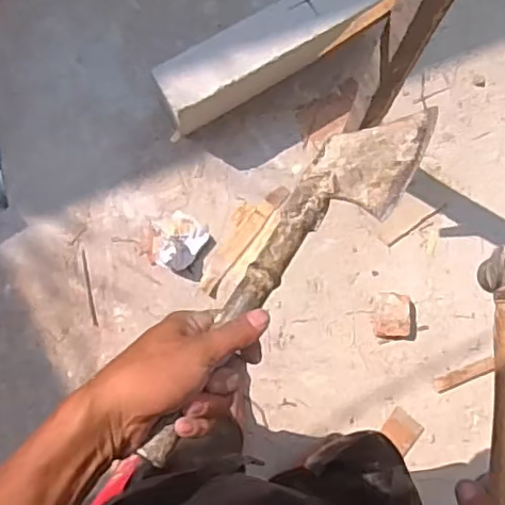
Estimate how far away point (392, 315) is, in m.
1.340
